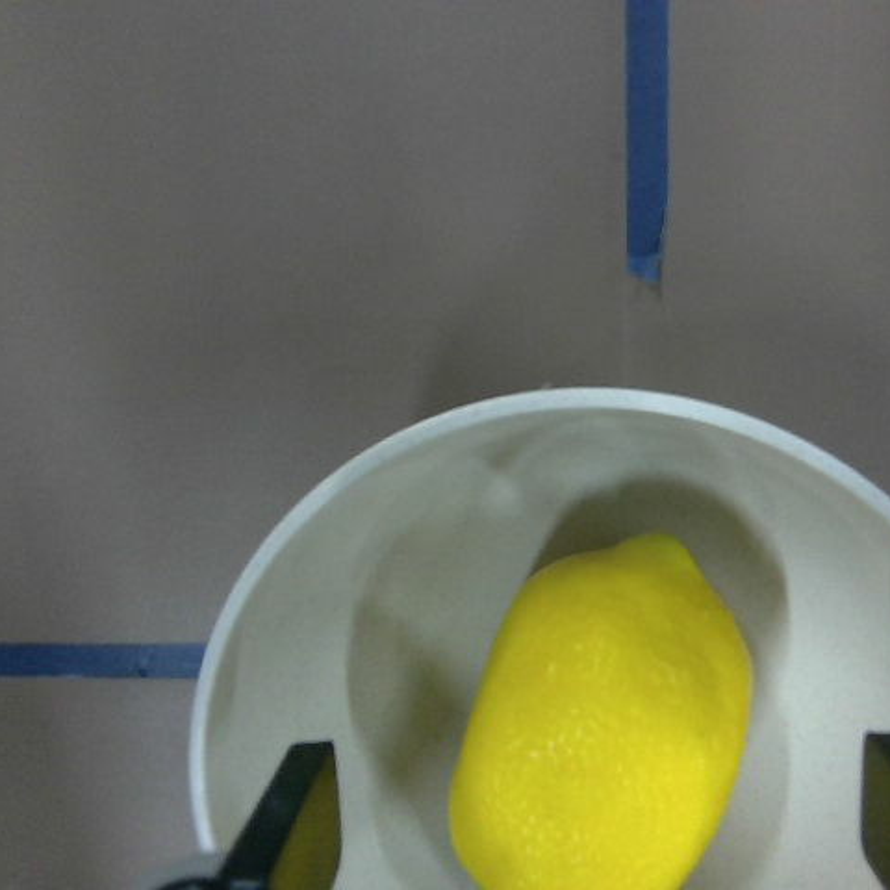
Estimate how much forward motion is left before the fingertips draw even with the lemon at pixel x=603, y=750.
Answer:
0.6 cm
